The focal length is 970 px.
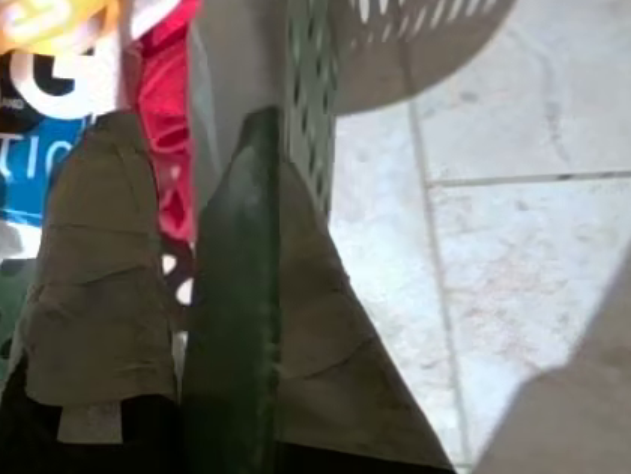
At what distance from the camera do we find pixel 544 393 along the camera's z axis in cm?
52.6

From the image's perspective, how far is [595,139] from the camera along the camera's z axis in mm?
433

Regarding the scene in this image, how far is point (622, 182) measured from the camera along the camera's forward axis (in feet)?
1.457

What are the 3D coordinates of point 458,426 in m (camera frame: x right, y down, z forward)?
(0.071, 0.100, 0.551)

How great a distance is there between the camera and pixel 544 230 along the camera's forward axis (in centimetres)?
46.5

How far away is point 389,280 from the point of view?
1.633 feet

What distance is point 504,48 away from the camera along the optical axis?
414mm

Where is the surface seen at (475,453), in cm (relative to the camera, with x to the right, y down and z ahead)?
(8.0, 11.6, 56.2)

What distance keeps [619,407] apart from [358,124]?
199mm

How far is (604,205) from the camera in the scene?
1.484 ft

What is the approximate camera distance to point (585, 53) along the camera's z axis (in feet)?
1.344

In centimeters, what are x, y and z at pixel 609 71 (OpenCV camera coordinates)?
(11.1, -6.6, 41.3)

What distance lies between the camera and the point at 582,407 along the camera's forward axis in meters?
0.528
